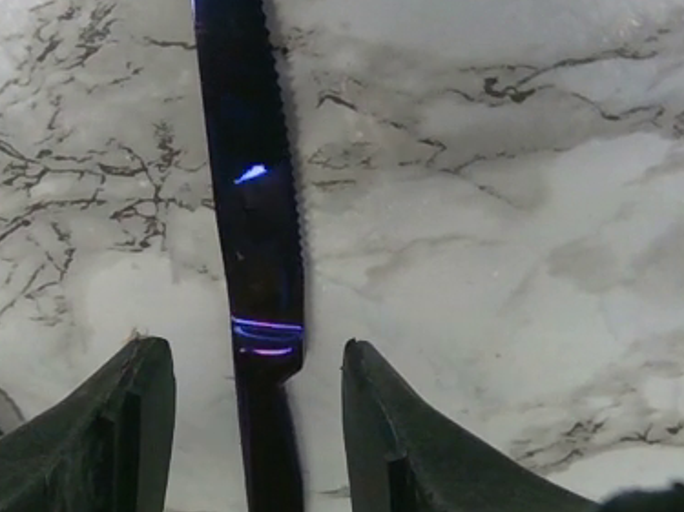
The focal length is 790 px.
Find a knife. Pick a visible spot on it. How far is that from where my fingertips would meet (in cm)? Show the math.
Where the fingertips would meet: at (255, 354), depth ≈ 14.9 cm
Knife: at (243, 126), depth ≈ 16.5 cm
Ahead = object depth - fingertip depth = 16.5 - 14.9 = 1.6 cm
Right of the fingertips ≈ -0.3 cm
Down from the fingertips ≈ -4.5 cm
Straight-line distance = √(ahead² + right² + down²) = √(1.6² + (-0.3)² + (-4.5)²) = 4.8 cm
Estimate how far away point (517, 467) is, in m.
0.086
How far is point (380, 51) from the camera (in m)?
0.155
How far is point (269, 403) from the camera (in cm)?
21.4
